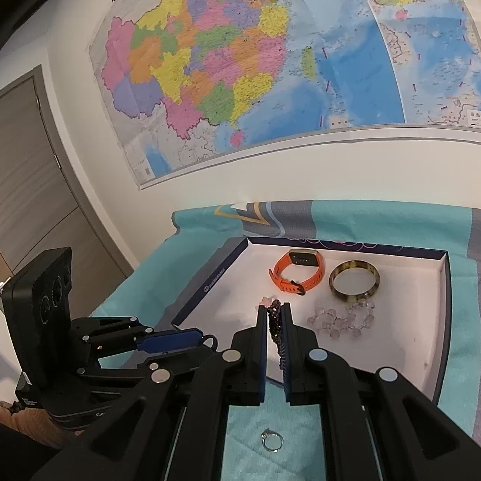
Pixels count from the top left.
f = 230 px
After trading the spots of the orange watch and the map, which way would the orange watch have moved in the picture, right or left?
left

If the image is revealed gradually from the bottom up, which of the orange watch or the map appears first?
the orange watch

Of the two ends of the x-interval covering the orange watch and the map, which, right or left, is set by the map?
left

